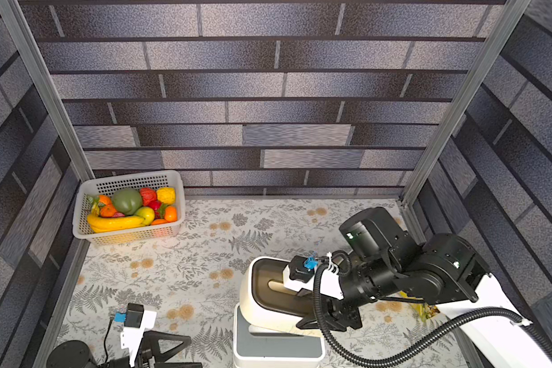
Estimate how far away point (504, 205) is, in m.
0.817
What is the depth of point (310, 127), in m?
1.053
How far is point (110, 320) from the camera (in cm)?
52.1
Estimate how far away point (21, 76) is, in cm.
84.3
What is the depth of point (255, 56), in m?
0.887
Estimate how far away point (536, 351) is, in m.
0.385
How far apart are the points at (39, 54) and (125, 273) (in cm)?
65.3
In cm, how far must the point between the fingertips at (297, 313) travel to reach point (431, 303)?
22.5
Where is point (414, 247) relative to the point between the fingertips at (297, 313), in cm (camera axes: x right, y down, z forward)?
14.1, -12.5, -12.7
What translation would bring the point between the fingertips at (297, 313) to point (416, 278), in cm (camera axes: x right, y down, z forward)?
11.2, -9.1, -18.5
